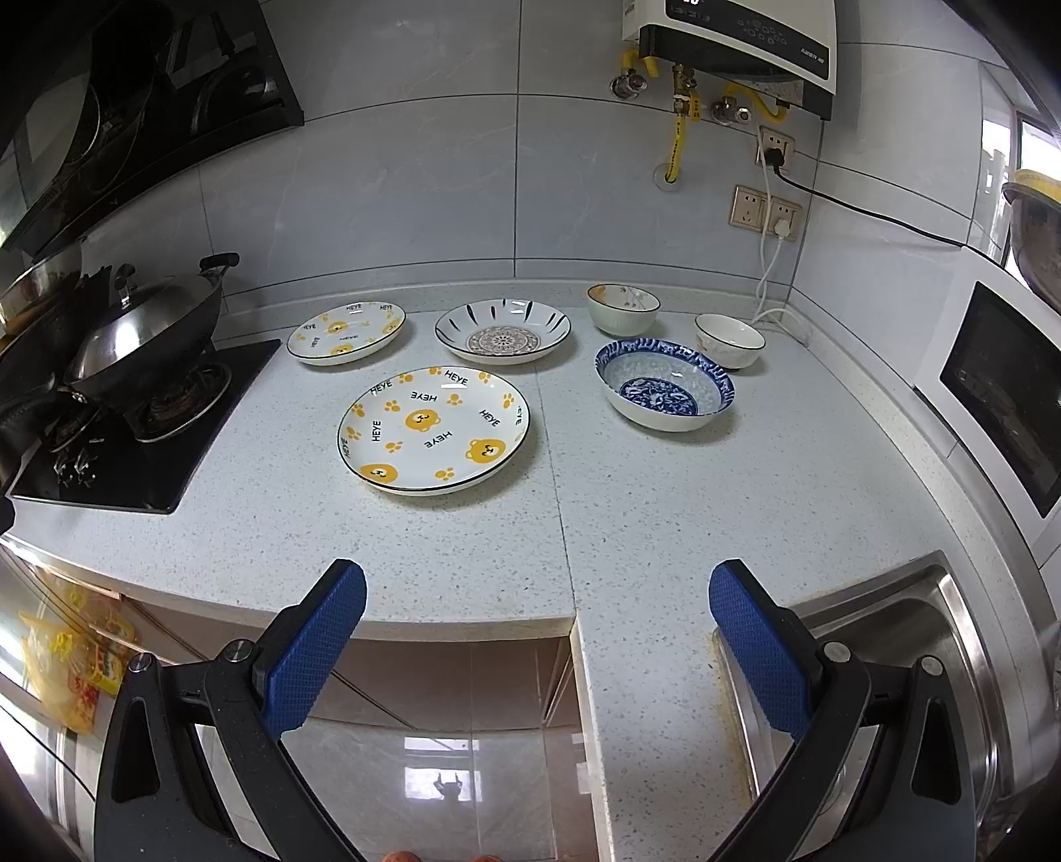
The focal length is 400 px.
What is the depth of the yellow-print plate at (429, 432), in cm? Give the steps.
Physical size ≈ 19.8 cm
Opposite edges: (338, 446), (529, 415)
Apparent size = sqrt((529 - 338)^2 + (446 - 415)^2) = 193 px
Distance = focal length * physical size / apparent size = 400 * 19.8 / 193 = 41.0 cm
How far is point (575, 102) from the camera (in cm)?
46.0
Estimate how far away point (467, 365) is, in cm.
53.9
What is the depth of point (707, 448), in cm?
42.1
